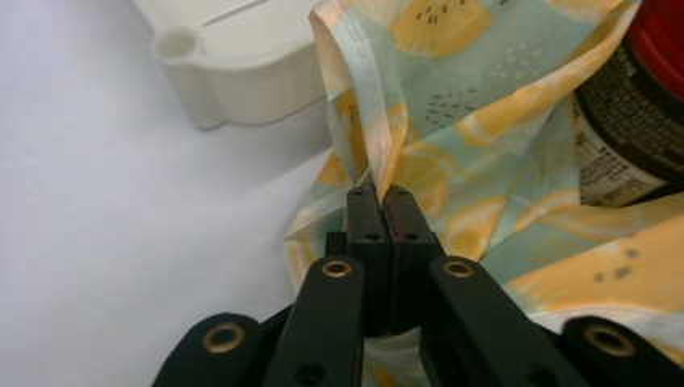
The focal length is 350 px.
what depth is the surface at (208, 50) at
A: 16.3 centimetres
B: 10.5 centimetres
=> A
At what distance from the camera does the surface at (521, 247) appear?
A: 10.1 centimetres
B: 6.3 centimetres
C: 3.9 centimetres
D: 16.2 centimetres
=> A
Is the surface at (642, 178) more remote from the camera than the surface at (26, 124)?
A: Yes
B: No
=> B
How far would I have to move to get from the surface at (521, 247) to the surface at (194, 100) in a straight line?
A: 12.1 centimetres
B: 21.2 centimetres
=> A
